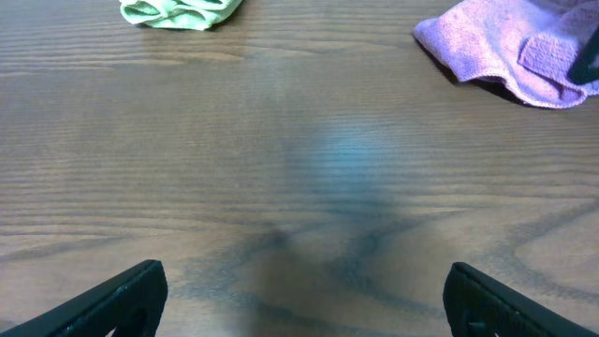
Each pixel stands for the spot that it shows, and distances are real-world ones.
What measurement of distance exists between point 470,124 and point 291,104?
0.161 meters

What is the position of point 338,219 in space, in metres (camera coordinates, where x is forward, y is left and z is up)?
(0.229, -0.028, -0.038)

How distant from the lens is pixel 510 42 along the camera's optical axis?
0.982 feet

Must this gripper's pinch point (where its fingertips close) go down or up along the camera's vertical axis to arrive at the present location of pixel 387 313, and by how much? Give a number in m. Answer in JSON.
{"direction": "down", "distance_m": 0.060}

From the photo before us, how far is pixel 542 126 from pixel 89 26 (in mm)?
484

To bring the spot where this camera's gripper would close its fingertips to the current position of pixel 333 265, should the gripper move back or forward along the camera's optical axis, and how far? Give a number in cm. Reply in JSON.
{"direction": "forward", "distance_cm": 11.8}

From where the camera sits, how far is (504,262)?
0.687 ft

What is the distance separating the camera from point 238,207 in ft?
0.774

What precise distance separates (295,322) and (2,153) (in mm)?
295

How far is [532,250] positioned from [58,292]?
334 mm

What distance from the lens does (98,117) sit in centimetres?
28.4

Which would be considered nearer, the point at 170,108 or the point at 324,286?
the point at 324,286

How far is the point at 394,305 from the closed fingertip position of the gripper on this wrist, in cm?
13.3

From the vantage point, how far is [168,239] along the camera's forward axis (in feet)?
0.739

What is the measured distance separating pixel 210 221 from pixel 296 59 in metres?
0.184

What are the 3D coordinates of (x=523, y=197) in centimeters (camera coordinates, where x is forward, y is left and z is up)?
(23.2, -17.1, -2.2)

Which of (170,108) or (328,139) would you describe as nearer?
(328,139)

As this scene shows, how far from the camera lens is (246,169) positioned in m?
0.252

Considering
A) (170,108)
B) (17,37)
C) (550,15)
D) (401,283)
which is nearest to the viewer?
(401,283)

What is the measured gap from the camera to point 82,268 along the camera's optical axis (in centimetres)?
21.7

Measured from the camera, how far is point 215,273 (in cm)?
21.2

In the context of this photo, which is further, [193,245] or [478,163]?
[478,163]

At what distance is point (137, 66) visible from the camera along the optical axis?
0.315 meters

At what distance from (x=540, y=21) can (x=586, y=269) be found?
0.825 feet

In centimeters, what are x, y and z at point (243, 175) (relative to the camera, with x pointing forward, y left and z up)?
(24.9, 4.7, -0.5)

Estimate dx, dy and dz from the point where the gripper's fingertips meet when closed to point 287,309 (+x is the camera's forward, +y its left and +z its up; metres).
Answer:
(0.105, 0.008, -0.059)

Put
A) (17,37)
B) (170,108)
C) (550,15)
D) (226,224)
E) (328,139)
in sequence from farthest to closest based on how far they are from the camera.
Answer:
(17,37), (550,15), (170,108), (328,139), (226,224)
